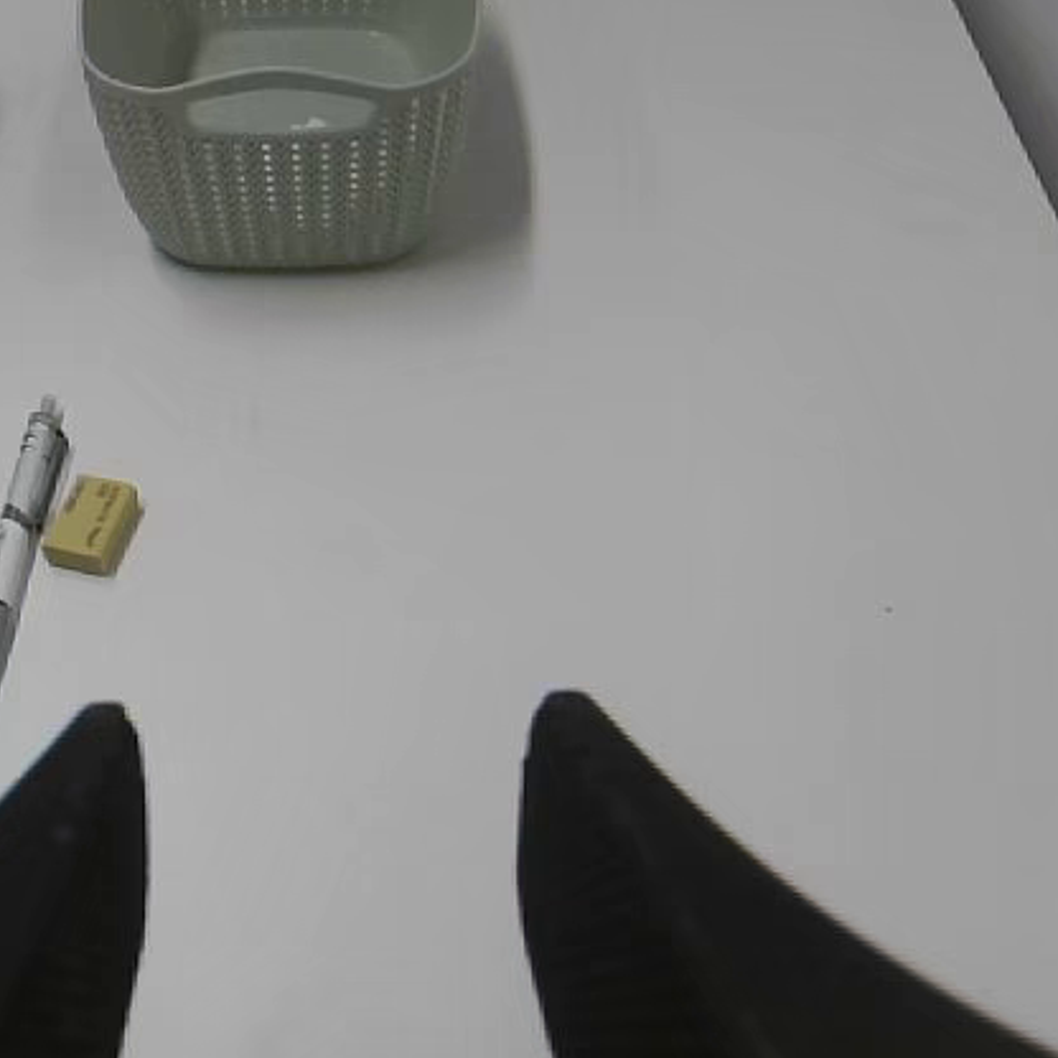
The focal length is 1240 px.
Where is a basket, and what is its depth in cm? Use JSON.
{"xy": [219, 133], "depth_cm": 43.5}
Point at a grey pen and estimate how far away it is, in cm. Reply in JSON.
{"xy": [44, 453], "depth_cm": 43.1}
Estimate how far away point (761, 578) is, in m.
0.404
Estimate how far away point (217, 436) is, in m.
0.445
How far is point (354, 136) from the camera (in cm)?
43.8
